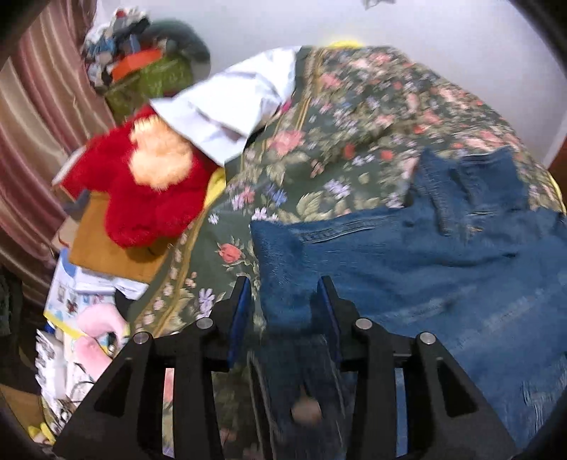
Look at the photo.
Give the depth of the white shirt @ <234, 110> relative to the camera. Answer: 33.6 centimetres.
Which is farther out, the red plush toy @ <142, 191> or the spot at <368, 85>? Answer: The spot at <368, 85>.
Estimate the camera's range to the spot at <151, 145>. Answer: 27.0 centimetres.
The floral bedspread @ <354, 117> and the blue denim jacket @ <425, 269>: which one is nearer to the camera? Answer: The blue denim jacket.
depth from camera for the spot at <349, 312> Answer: 8.7 centimetres.
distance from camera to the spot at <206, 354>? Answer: 6.6 centimetres.
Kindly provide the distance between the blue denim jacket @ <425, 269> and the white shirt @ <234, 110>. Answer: 37.0 centimetres.
